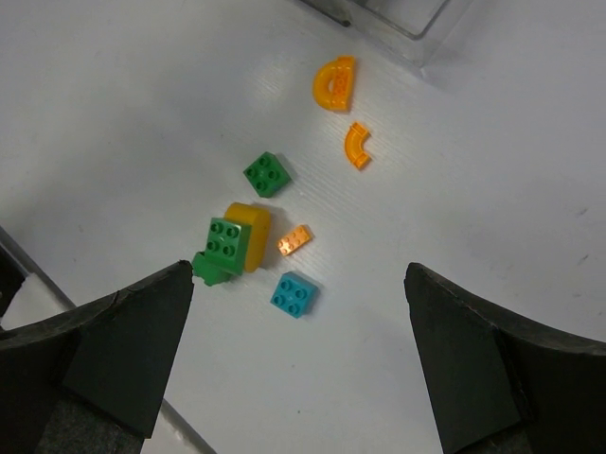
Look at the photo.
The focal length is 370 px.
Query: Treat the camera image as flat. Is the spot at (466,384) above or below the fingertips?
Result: below
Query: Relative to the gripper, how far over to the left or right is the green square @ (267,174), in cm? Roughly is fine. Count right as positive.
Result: -4
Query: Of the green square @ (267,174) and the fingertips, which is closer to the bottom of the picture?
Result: the fingertips
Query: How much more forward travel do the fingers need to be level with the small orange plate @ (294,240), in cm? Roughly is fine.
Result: 13
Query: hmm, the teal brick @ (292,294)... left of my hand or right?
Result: left
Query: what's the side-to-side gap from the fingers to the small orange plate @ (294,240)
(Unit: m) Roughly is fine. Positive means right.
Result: -0.01
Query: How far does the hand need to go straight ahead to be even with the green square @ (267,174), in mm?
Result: 178
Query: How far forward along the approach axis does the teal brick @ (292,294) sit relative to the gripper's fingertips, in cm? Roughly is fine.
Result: 9
